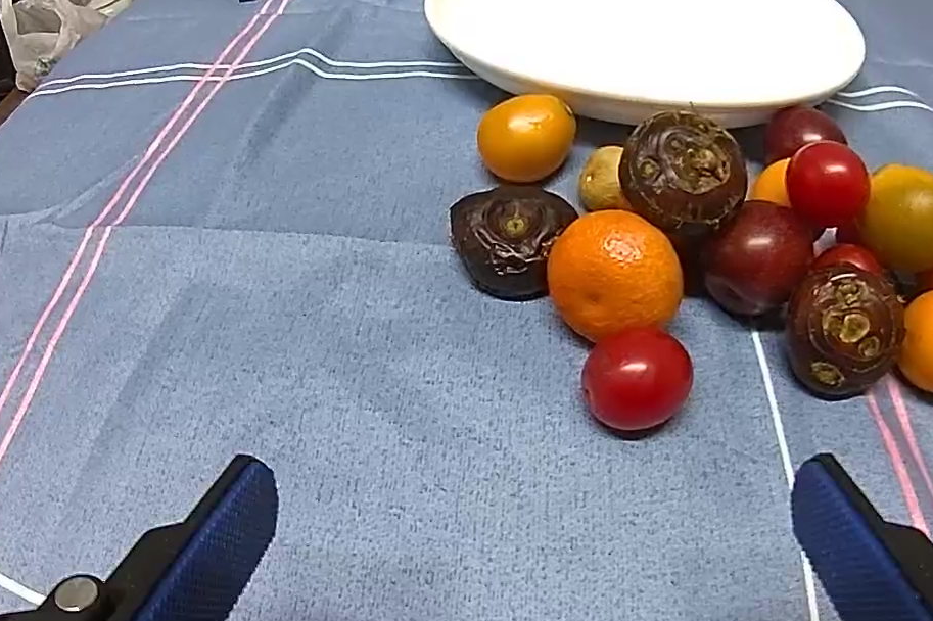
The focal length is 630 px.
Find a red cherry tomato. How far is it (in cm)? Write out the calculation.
Position in the image: (635, 378)
Edges: (586, 395), (691, 363)
Size in pixels = √((691 − 586)² + (395 − 363)²) = 110 px
Real size ≈ 3.2 cm
Depth = focal length × real size / size in pixels = 630 × 3.2 / 110 = 18.3 cm
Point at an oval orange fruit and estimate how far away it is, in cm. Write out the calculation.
Position in the image: (612, 267)
Edges: (548, 287), (677, 257)
Size in pixels = √((677 − 548)² + (287 − 257)²) = 132 px
Real size ≈ 4.2 cm
Depth = focal length × real size / size in pixels = 630 × 4.2 / 132 = 20.0 cm
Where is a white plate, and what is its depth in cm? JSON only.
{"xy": [630, 27], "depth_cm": 36.4}
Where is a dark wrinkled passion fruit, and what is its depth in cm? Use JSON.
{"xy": [504, 230], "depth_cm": 22.0}
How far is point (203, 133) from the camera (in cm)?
29.4
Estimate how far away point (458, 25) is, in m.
0.34
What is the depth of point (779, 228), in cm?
19.8
